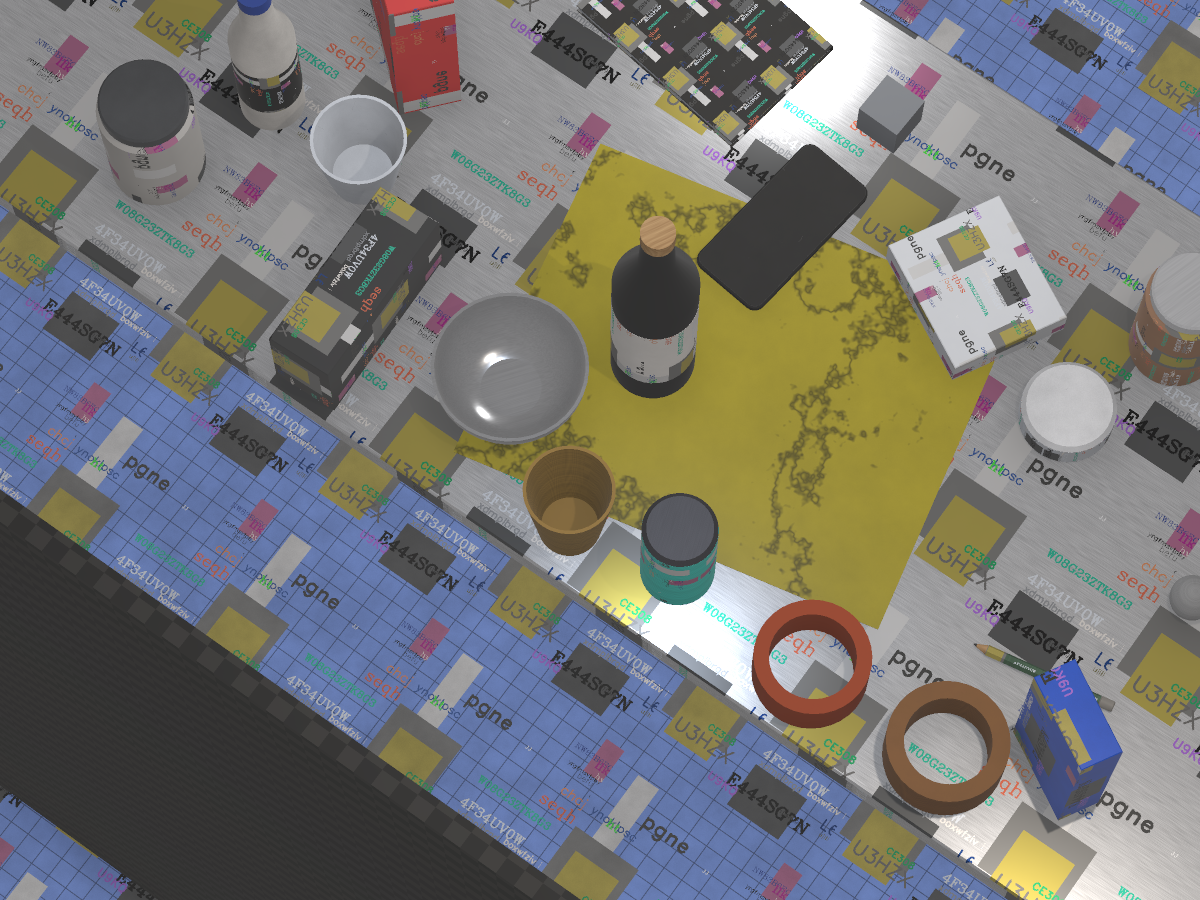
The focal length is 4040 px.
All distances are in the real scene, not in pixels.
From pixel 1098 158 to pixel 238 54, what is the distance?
788 millimetres

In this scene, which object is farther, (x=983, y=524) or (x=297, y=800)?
(x=983, y=524)

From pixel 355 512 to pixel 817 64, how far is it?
3.143 ft

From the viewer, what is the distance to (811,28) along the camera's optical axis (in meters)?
3.715

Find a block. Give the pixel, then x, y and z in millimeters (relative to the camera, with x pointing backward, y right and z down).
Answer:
(890, 114), at (-3653, 263, -303)

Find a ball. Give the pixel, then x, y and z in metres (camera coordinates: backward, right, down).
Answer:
[1186,597], at (-3.511, 0.510, 0.128)

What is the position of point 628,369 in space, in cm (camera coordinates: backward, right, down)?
(-355.8, 2.5, -7.1)

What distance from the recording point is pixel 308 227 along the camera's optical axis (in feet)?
12.013

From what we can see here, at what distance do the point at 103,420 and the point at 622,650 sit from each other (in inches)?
24.86

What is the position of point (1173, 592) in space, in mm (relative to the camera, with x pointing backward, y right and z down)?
(-3521, 500, 124)

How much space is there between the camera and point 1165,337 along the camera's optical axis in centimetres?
351.0

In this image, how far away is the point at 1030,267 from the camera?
11.864ft

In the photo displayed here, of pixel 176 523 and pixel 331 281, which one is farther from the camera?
pixel 176 523

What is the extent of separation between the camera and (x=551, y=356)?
3.609 m

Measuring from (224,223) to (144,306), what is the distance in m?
0.868

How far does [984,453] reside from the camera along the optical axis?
359.3cm

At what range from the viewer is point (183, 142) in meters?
3.567

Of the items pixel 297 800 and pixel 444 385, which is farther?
pixel 444 385

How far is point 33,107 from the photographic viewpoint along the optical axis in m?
3.699
